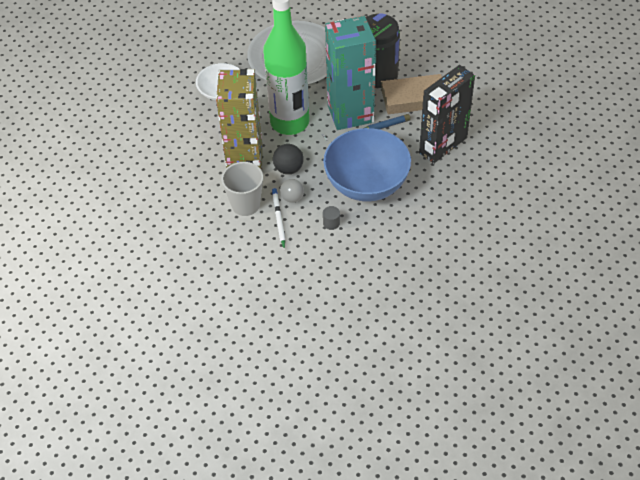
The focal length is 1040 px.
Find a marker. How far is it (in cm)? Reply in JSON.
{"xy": [390, 122], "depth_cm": 197.4}
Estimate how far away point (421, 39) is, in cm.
212.7
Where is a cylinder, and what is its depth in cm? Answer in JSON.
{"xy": [331, 217], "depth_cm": 181.7}
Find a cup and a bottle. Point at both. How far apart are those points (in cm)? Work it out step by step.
Cup: pixel (243, 187), depth ≈ 187.7 cm
Bottle: pixel (286, 73), depth ≈ 184.9 cm
Gap across the image ≈ 21.6 cm
Depth gap = 187.7 − 184.9 = 2.8 cm
Total distance = √(gap across the image² + depth gap²) = √(21.6² + 2.8²) = 21.8 cm
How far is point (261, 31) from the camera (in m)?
2.131
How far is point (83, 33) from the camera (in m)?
2.164
